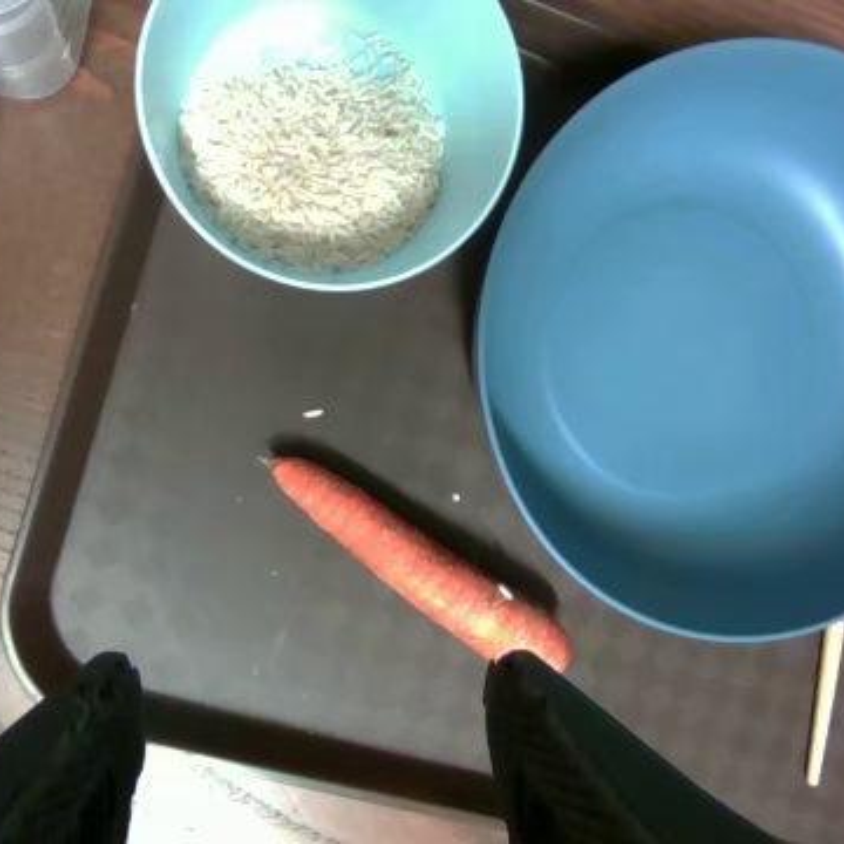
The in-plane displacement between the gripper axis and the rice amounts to 0.1 cm to the right and 4.5 cm up.
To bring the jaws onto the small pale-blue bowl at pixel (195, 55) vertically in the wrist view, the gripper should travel 7.1 cm up.
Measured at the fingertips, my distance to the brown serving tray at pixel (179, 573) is 19.3 cm.
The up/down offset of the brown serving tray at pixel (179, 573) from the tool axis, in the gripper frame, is 10.1 cm down.
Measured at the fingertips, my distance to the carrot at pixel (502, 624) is 19.1 cm.
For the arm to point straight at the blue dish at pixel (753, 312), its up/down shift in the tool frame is 2.1 cm down.
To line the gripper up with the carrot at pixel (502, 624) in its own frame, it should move 6.9 cm to the right and 11.0 cm down.
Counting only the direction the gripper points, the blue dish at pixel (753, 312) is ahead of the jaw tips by 21.8 cm.
